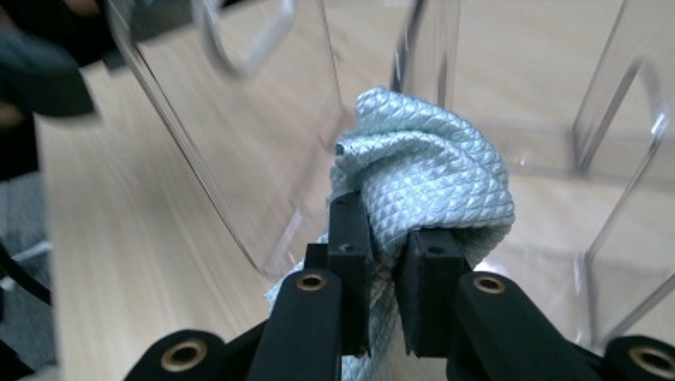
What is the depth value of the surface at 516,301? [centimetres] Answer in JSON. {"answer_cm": 6.2}
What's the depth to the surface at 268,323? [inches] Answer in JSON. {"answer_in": 2.3}
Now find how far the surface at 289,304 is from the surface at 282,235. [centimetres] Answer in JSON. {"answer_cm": 16.1}
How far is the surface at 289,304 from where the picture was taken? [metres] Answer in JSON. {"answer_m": 0.063}
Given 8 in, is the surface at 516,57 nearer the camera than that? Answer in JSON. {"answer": false}
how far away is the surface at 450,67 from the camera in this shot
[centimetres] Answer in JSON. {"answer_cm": 30.4}
